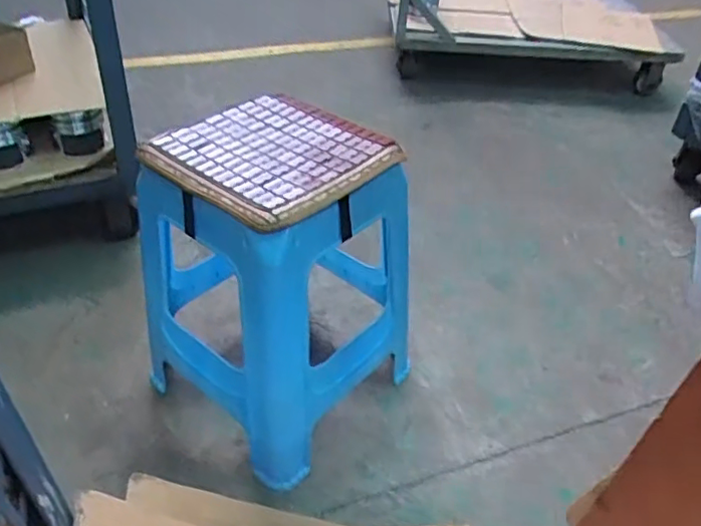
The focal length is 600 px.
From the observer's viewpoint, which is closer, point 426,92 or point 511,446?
point 511,446

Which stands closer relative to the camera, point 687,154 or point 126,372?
point 126,372

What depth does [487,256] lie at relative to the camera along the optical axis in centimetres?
141.8

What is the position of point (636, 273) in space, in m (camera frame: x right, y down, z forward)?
(0.650, 0.024, 1.359)

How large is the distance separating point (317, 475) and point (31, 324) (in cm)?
59.9

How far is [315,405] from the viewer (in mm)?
872

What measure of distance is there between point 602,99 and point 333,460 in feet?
4.89

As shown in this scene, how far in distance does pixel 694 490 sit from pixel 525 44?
1.60 metres

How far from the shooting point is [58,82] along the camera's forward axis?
1228 mm

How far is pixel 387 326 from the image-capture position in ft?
3.31

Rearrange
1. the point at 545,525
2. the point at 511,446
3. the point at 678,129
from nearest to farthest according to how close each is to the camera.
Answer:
the point at 545,525
the point at 511,446
the point at 678,129

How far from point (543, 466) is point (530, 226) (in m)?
0.71

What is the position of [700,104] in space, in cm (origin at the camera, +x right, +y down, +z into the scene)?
(85.1, -38.5, 145.1)

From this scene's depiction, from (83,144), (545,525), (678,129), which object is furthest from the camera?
(678,129)

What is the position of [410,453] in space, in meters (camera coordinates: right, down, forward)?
(0.099, 0.314, 0.985)

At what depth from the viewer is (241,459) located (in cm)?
95.6

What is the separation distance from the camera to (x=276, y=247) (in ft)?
2.30

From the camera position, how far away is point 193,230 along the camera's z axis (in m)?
0.76

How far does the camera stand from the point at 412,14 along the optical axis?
177.9 cm

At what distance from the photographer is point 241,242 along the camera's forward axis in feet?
2.30

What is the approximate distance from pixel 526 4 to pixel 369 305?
1191mm

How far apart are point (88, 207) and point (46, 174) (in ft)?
0.33

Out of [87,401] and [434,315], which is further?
[434,315]
